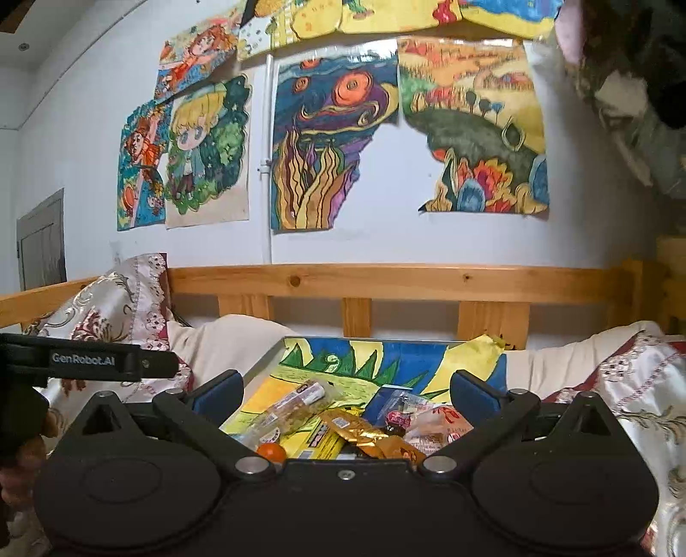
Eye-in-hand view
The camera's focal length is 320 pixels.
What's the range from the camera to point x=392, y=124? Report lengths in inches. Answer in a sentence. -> Point x=392, y=124 has a depth from the camera of 20.3 inches.
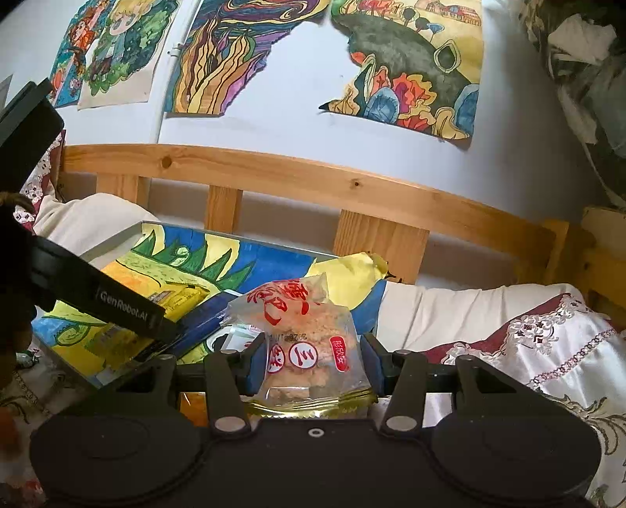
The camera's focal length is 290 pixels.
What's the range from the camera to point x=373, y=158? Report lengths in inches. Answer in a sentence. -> Point x=373, y=158 has a depth from the camera of 15.9 inches.
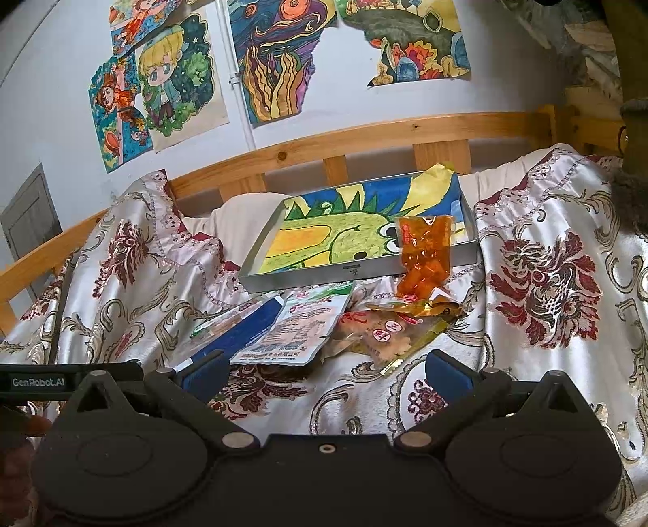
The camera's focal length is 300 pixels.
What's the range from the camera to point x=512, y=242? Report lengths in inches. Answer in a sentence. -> Point x=512, y=242 has a depth from the camera of 13.0 inches.
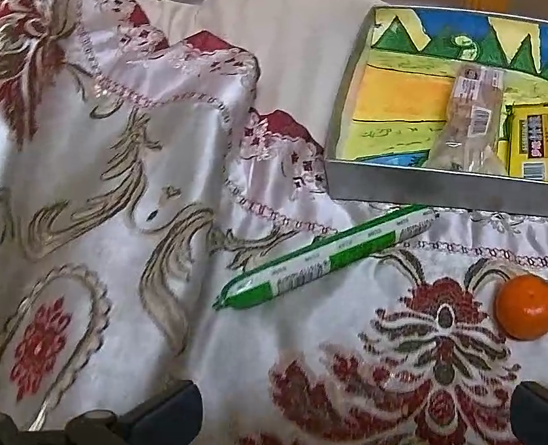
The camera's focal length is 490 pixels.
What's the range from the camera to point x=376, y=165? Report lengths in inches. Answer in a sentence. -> Point x=376, y=165 has a depth from the camera of 11.8 inches.
